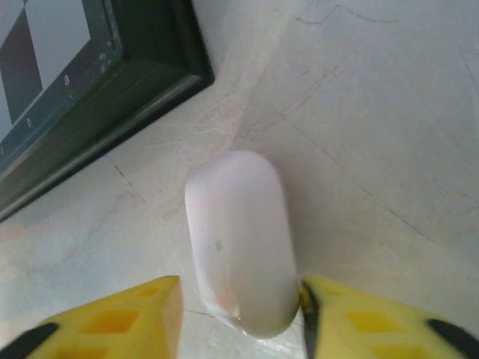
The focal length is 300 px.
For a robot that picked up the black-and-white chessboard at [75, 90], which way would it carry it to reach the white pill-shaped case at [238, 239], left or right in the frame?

Right.

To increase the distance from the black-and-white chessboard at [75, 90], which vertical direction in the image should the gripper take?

Down.

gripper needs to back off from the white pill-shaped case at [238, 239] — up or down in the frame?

Down.

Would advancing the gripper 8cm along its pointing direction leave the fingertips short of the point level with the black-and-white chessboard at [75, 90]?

Nope.

